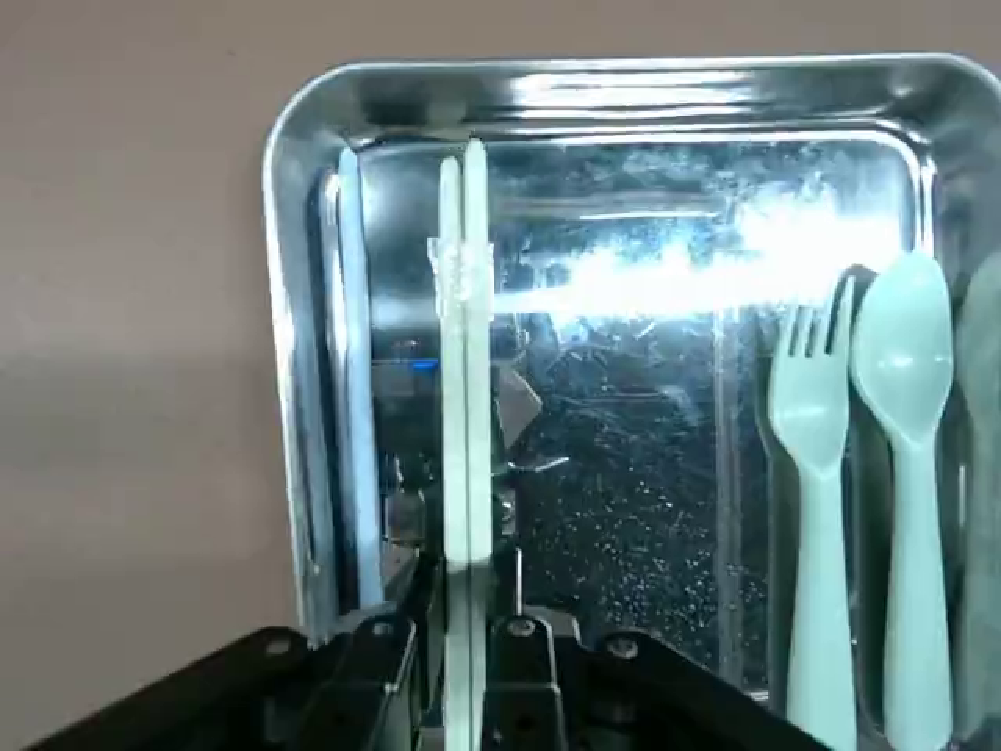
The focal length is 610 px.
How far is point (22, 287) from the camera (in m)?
0.167
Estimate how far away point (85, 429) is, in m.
0.170
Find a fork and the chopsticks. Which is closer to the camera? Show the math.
Fork: at (812, 501), depth ≈ 18.3 cm
Chopsticks: at (465, 360), depth ≈ 15.8 cm
Depths: 15.8 < 18.3
Closer: chopsticks
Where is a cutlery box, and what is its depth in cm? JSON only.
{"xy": [290, 235], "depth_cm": 16.2}
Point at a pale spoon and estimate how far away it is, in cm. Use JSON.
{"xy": [906, 471], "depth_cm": 18.4}
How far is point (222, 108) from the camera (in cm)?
16.8
